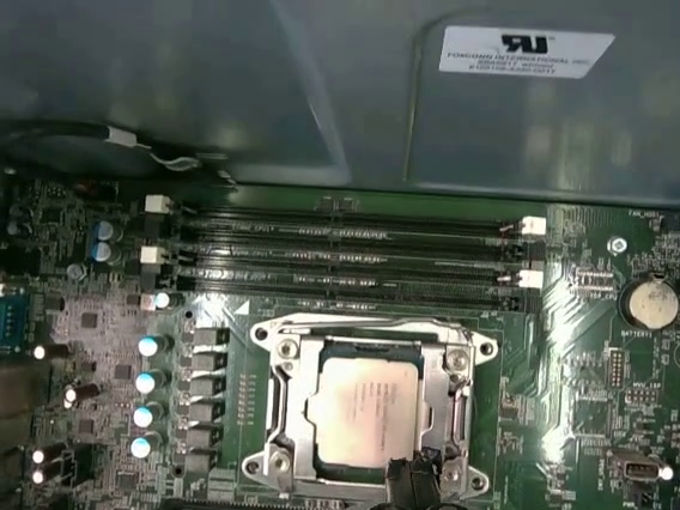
1. The round silver battery is where the cpu has to end up. Which way does it move, left or right?
1: right 2: left
1
2. Is the round silver battery too wide to go between the gripper's fingers at their full opening of 2 in?
1: Yes 2: No
2
